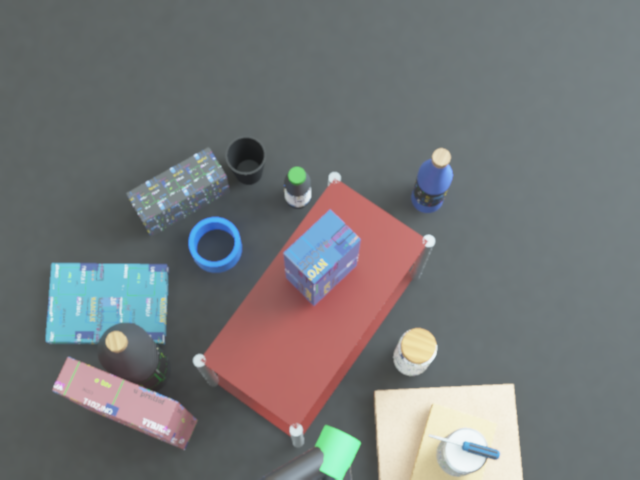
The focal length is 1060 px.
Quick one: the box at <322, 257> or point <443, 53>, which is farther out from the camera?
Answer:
point <443, 53>
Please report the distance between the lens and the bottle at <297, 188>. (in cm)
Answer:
190
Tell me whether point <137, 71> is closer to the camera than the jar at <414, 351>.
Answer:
No.
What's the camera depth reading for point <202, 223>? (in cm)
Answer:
194
